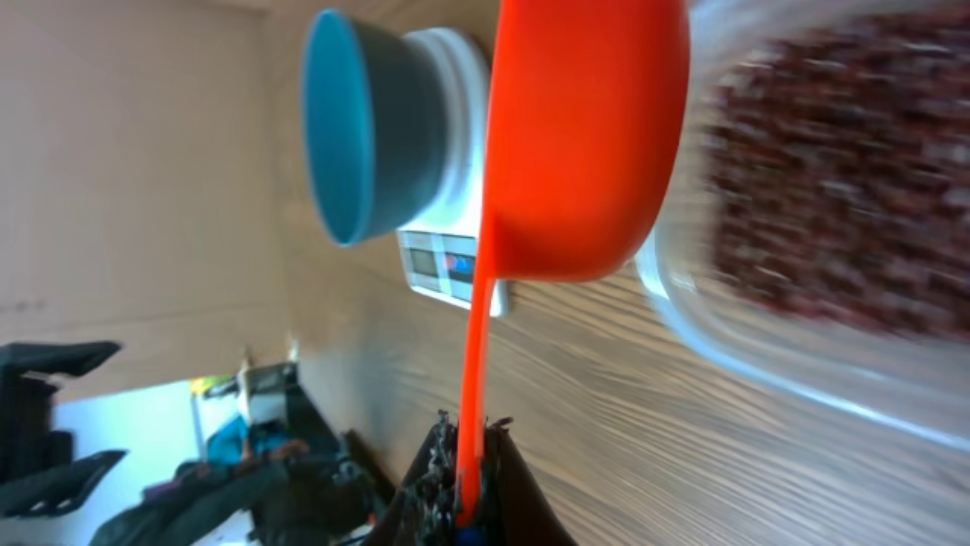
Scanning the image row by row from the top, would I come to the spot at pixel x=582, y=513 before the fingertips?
No.
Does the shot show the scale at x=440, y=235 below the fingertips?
No.
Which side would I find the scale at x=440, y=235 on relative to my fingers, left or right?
Horizontally, the scale at x=440, y=235 is offset from the gripper to the left.
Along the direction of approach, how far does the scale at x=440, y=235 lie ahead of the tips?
The approach-axis offset between the TCP and the scale at x=440, y=235 is 31.7 centimeters.
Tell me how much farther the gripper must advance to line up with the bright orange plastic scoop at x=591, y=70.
The approach-axis offset between the TCP and the bright orange plastic scoop at x=591, y=70 is 2.3 centimeters.
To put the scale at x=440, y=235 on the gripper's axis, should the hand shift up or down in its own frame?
In the gripper's frame, the vertical direction toward the scale at x=440, y=235 is down.
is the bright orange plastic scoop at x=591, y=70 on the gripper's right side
yes
